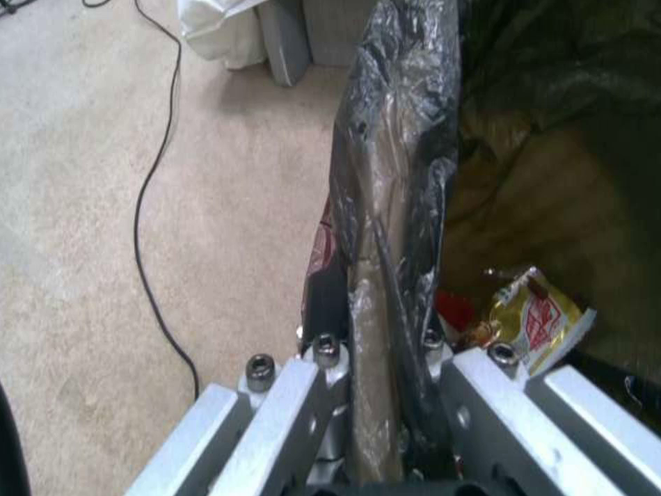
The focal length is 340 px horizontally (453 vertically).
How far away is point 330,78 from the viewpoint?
79.7 cm

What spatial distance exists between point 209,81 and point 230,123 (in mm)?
152

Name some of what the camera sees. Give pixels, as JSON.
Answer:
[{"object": "dark bag liner", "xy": [396, 172]}]

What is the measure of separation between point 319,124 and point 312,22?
18.1cm

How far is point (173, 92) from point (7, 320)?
0.495 meters

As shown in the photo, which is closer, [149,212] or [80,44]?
[149,212]

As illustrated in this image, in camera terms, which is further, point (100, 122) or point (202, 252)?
point (100, 122)

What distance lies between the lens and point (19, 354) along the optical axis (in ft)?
1.824

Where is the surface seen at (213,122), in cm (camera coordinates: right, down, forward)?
(-26.7, -21.6, 77.1)

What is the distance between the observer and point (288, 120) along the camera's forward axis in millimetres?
750

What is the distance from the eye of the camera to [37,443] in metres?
0.491

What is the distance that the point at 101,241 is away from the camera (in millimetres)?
649

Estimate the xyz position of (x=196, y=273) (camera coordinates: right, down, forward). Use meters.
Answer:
(-0.239, 0.034, 0.598)

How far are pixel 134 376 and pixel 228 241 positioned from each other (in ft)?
0.736

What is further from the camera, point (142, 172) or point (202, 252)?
point (142, 172)

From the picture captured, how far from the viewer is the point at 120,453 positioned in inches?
18.71

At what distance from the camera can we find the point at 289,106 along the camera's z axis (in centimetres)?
77.0

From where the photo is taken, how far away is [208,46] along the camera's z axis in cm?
75.0
